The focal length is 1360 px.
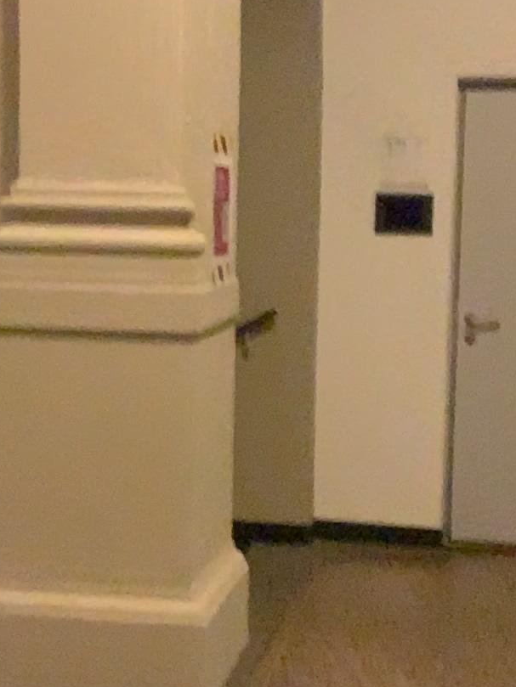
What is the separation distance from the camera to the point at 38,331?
3.25 metres

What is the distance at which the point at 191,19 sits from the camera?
3184mm

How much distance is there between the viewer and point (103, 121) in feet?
10.6

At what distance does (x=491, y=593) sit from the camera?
16.1 feet

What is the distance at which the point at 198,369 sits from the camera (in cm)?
319

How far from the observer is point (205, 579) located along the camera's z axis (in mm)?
3251

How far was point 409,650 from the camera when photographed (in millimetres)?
4339

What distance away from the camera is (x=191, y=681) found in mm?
3275

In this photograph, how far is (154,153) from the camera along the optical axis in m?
3.20
